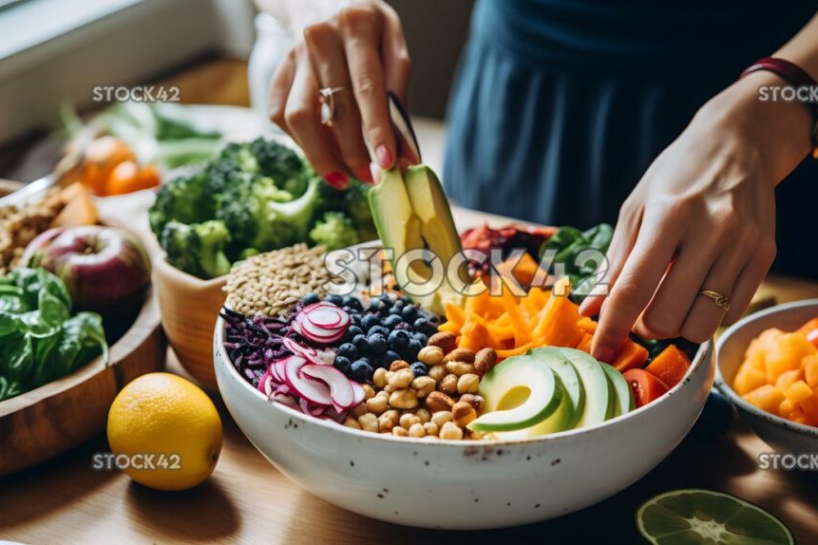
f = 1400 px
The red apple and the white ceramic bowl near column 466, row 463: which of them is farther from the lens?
The red apple
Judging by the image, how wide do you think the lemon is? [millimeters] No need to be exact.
69 millimetres
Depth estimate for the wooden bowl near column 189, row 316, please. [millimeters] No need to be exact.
914 millimetres
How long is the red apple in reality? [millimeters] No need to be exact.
87 millimetres
